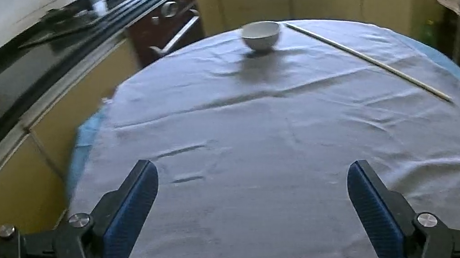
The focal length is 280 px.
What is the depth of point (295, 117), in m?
0.486
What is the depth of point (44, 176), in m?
0.427
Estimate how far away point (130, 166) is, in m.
0.442
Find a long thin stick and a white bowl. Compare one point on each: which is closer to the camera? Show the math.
Long thin stick: at (369, 60), depth: about 60.6 cm
White bowl: at (260, 36), depth: about 73.5 cm
Comparison: 60.6 < 73.5
Answer: long thin stick
